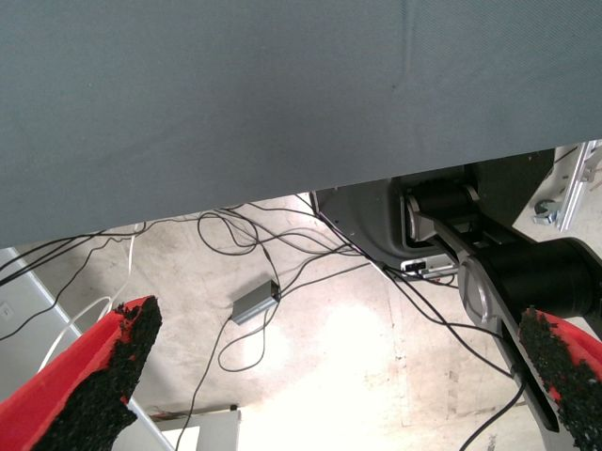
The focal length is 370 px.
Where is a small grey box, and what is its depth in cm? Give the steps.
Pixel: (261, 298)
Edges: (232, 315), (279, 288)
Apparent span = √((279 - 232)² + (315 - 288)²) = 54 px
True span ≈ 24.4 cm
Depth = focal length · true span / apparent span = 370 · 24.4 / 54 = 167.2 cm
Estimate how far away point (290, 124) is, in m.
0.255
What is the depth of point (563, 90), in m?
0.254
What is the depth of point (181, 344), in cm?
178.2
